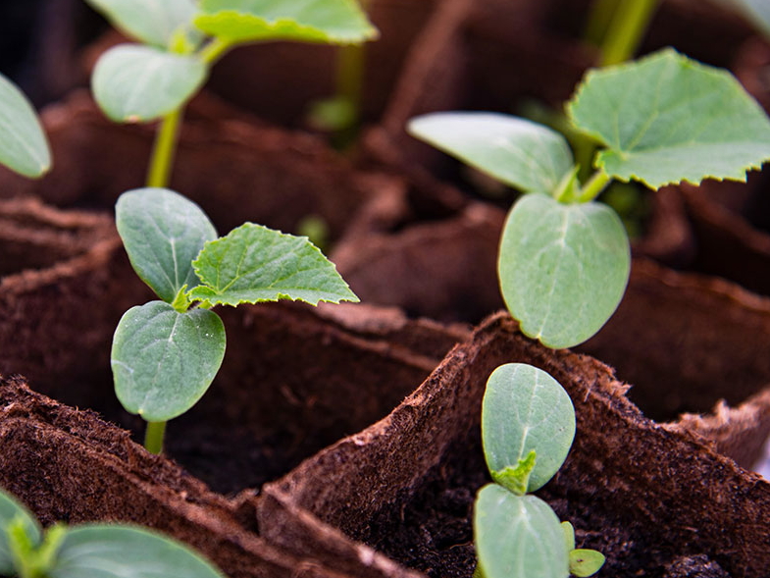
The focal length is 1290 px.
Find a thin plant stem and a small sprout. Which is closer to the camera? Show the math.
Thin plant stem: at (164, 149), depth ≈ 43.0 cm
Small sprout: at (188, 292), depth ≈ 31.9 cm
Comparison: 31.9 < 43.0
Closer: small sprout
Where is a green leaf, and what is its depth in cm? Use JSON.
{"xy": [266, 270], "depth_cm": 32.5}
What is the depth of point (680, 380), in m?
0.435
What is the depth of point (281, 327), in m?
0.384
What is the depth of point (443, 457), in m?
0.359
